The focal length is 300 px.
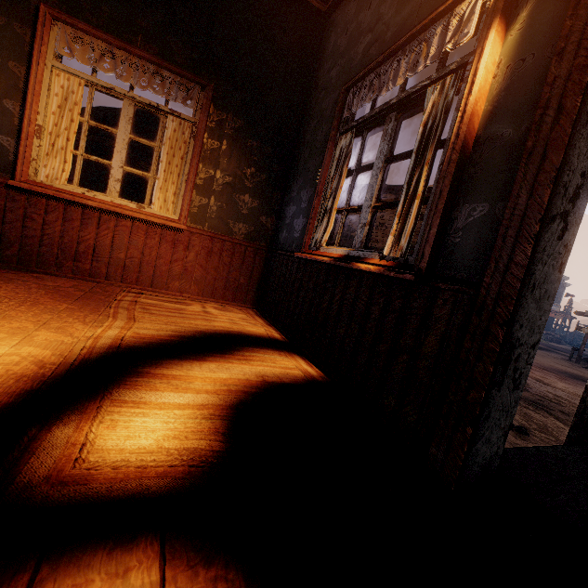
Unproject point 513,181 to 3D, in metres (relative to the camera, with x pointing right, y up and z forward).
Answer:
(0.95, 0.49, 1.28)

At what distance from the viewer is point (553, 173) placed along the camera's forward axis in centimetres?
109

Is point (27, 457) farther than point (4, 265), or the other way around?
point (4, 265)

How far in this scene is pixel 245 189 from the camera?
3727 millimetres

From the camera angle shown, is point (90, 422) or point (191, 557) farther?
point (90, 422)

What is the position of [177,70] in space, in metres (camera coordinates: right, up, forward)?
(-1.24, 2.38, 3.14)

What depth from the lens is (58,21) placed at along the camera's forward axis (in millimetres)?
2741

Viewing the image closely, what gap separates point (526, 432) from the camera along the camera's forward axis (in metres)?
4.72

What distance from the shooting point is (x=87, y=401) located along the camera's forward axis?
1.16m

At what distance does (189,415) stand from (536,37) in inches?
87.4

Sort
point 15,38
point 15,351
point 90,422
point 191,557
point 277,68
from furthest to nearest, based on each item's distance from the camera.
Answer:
point 277,68, point 15,38, point 15,351, point 90,422, point 191,557

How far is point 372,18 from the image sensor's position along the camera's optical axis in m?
2.66

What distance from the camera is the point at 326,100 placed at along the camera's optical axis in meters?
3.27

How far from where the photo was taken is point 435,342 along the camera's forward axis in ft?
4.73

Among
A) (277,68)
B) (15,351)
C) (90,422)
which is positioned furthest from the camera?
(277,68)

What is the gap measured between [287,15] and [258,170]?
1.81 metres

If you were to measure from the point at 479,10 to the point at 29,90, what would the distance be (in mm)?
3657

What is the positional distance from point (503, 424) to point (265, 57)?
13.9 ft

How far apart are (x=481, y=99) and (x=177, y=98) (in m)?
3.03

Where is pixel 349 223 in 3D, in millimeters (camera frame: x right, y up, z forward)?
(3471, 4446, 18574)

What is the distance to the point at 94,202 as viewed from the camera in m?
3.09

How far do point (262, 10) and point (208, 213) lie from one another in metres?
2.39
